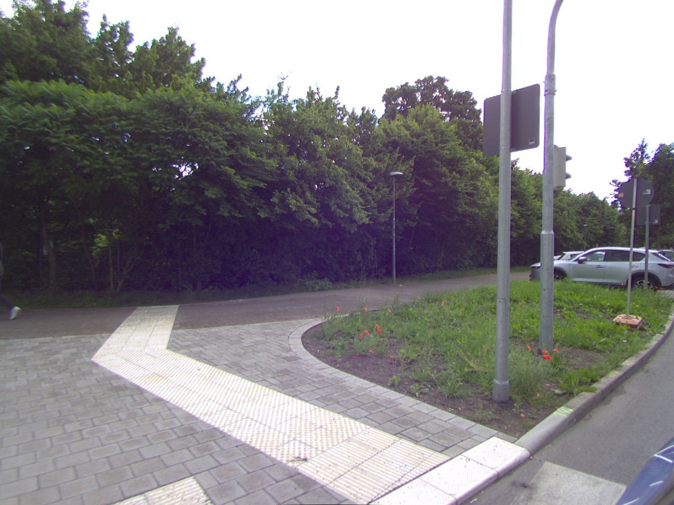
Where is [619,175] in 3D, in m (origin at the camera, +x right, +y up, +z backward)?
(21.02, 5.55, -31.41)

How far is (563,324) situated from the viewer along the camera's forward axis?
7989 millimetres

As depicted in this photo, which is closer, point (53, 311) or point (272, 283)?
point (53, 311)

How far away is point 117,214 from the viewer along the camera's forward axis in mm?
10967

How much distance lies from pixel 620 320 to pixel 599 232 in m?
43.5

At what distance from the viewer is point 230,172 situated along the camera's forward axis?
1084cm

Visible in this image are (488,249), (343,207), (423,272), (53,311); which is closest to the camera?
(53,311)

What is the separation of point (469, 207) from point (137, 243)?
13052 millimetres

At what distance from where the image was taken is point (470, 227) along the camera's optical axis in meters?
24.0

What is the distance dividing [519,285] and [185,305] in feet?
30.9

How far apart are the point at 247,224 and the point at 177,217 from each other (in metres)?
2.76

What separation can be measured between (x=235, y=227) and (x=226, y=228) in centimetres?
24

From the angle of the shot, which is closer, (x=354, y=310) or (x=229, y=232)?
(x=354, y=310)

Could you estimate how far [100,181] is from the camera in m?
9.04

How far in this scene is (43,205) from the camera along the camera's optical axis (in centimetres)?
1236

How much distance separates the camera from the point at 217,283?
12641 millimetres

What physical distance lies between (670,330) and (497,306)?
3.10m

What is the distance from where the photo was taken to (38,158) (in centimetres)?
987

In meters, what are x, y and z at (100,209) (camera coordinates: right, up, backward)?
(-6.30, 1.10, -11.05)

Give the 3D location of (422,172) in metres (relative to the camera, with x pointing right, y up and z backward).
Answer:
(3.64, 3.29, -17.93)

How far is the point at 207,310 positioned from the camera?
8.74 metres

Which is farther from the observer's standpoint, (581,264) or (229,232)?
(581,264)

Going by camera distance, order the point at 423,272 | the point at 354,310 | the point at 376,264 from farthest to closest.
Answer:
1. the point at 423,272
2. the point at 376,264
3. the point at 354,310
